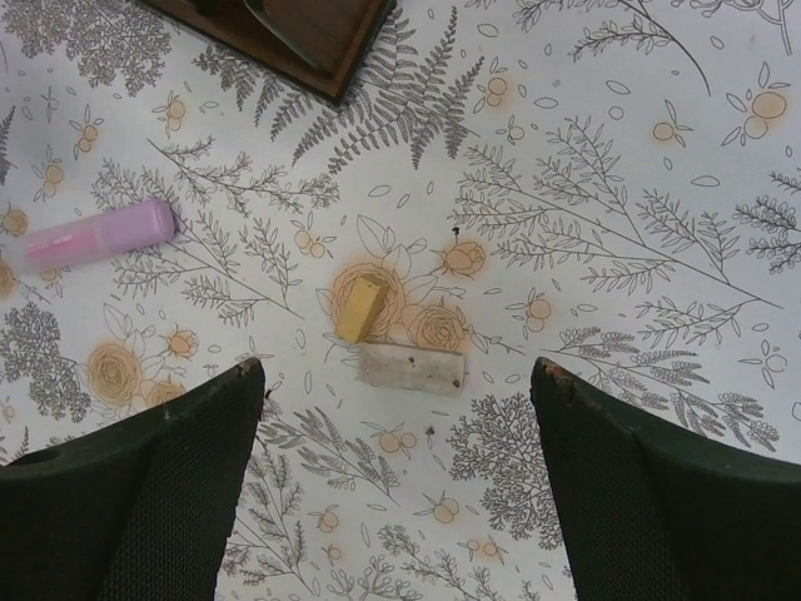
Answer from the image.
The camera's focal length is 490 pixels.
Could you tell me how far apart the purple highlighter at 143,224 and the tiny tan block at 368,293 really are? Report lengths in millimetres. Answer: Straight-line distance, the purple highlighter at 143,224 to the tiny tan block at 368,293: 134 mm.
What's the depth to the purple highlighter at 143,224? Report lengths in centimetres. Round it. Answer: The purple highlighter at 143,224 sits 27 cm from the camera.
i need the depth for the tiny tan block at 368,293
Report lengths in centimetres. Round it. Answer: The tiny tan block at 368,293 sits 24 cm from the camera.
